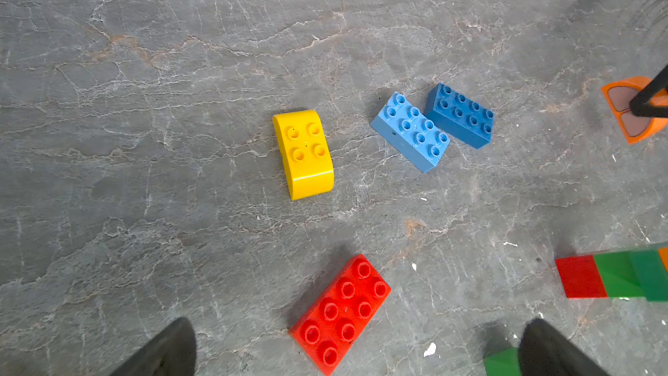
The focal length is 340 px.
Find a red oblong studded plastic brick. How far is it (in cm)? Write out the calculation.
Pixel: (328, 328)
Edge pixels: (320, 295), (362, 330)
Span in pixels = √((362 - 320)² + (330 - 295)²) = 55 px
Physical span ≈ 3.4 cm
Depth = focal length · physical span / span in pixels = 340 · 3.4 / 55 = 21.0 cm
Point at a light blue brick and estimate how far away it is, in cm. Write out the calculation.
Pixel: (402, 125)
Edge pixels: (383, 107), (440, 158)
Span in pixels = √((440 - 383)² + (158 - 107)²) = 76 px
Physical span ≈ 6.3 cm
Depth = focal length · physical span / span in pixels = 340 · 6.3 / 76 = 28.2 cm
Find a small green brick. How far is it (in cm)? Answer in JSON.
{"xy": [647, 263], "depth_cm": 23.4}
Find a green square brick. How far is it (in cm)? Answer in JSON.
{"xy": [613, 263], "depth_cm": 26.5}
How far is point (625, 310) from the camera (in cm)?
32.4
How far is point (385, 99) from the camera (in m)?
0.311
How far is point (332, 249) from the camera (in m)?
0.245
